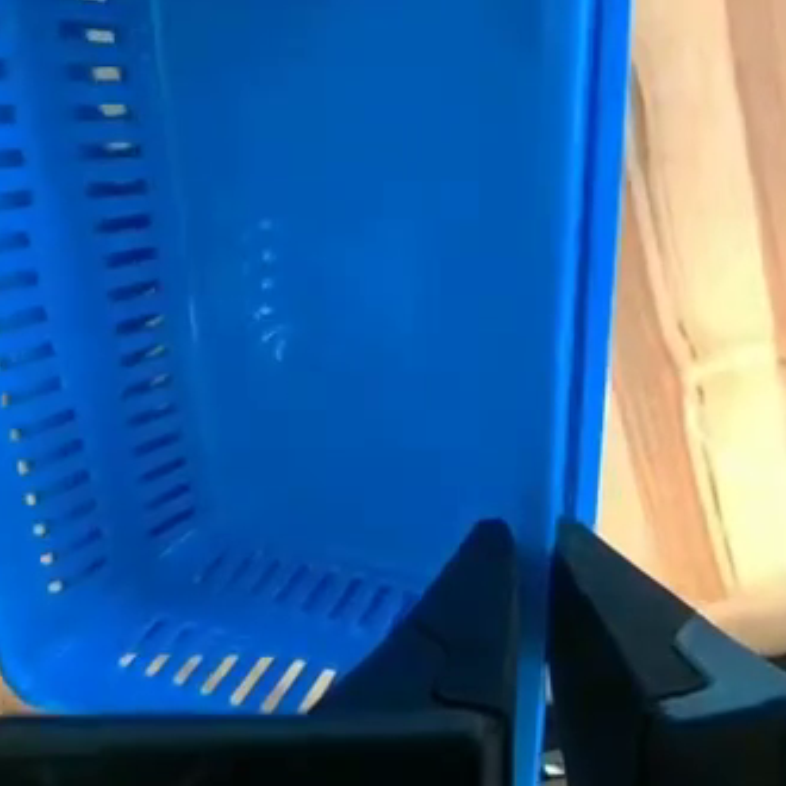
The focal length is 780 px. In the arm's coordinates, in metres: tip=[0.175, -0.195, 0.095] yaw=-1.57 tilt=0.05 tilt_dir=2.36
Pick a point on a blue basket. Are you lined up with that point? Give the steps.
Blue basket: pixel (241, 201)
Where the gripper would land: (507, 339)
Offset right in the picture ≈ -0.061 m
Offset up in the picture ≈ 0.039 m
Picture right, in the arm's axes = (cos(yaw), sin(yaw)) = (cos(-1.57), sin(-1.57)) = (0.001, -1.000)
Picture up, in the arm's axes = (-sin(yaw), cos(yaw)) = (1.000, 0.001)
Move = offset right * picture right + offset up * picture up = -0.061 * (0.001, -1.000) + 0.039 * (1.000, 0.001) = (0.039, 0.061) m
Goal = tip + move = (0.175, -0.195) + (0.039, 0.061) = (0.214, -0.134) m
Length of the move = sqrt(0.039^2 + 0.061^2) = 0.072 m
Lined up (within 0.02 m)? 0.072 >= 0.02, so no
